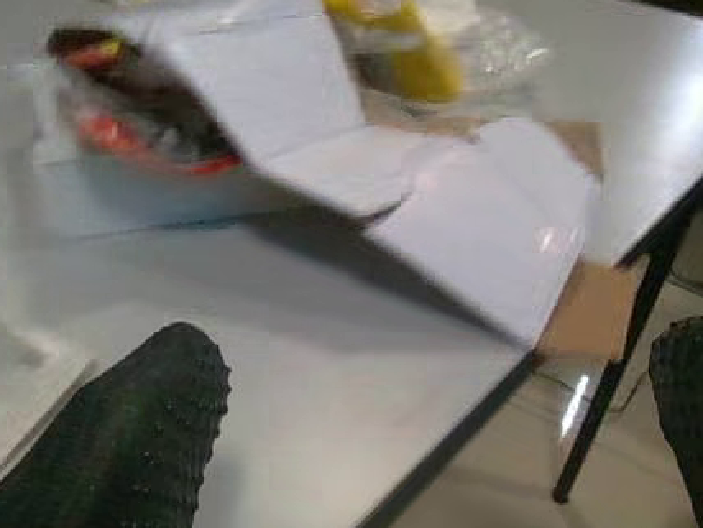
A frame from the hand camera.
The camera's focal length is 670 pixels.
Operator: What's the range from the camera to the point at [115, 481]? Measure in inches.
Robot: 2.6
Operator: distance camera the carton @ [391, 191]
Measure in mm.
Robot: 219
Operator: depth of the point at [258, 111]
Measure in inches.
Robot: 9.0
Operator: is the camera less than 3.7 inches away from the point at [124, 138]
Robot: Nope.
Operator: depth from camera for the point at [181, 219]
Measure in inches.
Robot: 9.9
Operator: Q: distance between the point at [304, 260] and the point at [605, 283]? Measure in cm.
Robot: 10.7
